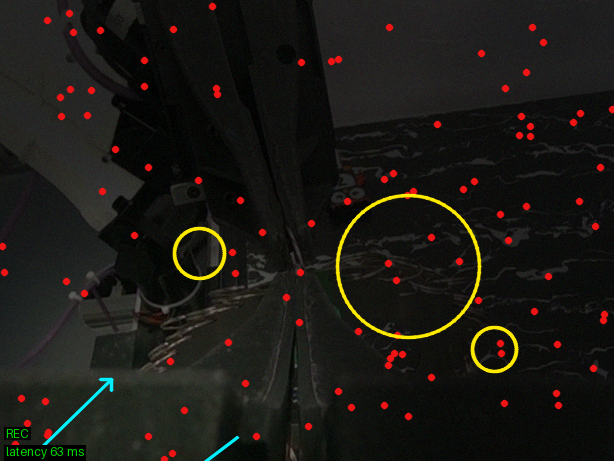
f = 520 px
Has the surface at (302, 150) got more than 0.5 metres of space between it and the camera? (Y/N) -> N
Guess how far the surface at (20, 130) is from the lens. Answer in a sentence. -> The surface at (20, 130) sits about 0.386 metres away.
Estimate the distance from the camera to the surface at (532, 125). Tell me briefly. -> 0.683 metres from the camera.
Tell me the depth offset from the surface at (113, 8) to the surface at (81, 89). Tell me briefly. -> 0.067 metres farther.
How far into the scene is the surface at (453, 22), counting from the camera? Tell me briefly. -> Around 0.680 metres.
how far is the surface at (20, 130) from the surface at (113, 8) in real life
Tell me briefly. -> Close to 0.171 metres.
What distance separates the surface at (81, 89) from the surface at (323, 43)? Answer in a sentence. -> I'd say 0.421 metres.
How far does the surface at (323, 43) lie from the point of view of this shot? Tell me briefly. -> 0.686 metres, roughly.
